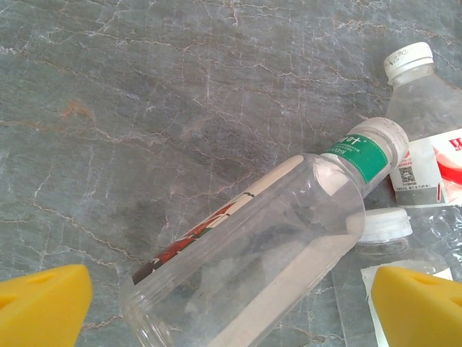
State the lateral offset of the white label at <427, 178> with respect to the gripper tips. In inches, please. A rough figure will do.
5 inches right

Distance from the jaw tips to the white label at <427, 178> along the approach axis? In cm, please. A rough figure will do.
approx. 11 centimeters

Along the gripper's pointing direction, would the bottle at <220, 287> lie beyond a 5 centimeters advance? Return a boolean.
false

